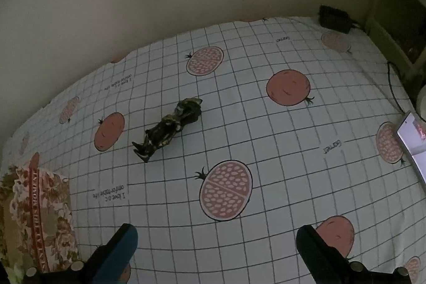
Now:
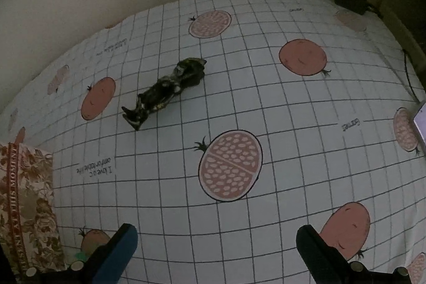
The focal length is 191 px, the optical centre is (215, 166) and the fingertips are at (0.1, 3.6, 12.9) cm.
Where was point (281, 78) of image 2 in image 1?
[267, 110]
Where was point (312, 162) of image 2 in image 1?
[296, 184]
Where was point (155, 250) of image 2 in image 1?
[164, 263]
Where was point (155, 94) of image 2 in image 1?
[159, 132]
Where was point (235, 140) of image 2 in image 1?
[229, 169]
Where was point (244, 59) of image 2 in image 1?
[235, 94]
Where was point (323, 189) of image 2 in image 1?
[307, 207]
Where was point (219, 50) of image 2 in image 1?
[214, 86]
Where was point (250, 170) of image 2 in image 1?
[242, 194]
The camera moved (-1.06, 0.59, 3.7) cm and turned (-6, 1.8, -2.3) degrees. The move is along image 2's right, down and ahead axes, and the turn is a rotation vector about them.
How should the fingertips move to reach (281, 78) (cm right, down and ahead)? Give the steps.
Match in image 1: (267, 110)
Lens distortion: too large to triangulate
Depth by eye ≈ 19.3 cm
Right of the camera ≈ 7.5 cm
Down from the camera ≈ -10.2 cm
Offset = (right, down, depth) − fingertips = (7.5, -10.2, 19.3) − (0.1, 3.6, 12.9) = (7.4, -13.8, 6.4) cm
Is that point where the fingertips would close? no
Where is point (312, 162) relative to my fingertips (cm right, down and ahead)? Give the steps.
Match in image 1: (296, 184)
Lens distortion: too large to triangulate
Depth by eye ≈ 17.4 cm
Right of the camera ≈ 9.6 cm
Down from the camera ≈ -0.4 cm
Offset = (right, down, depth) − fingertips = (9.6, -0.4, 17.4) − (0.1, 3.6, 12.9) = (9.5, -4.0, 4.5) cm
Is that point where the fingertips would close? no
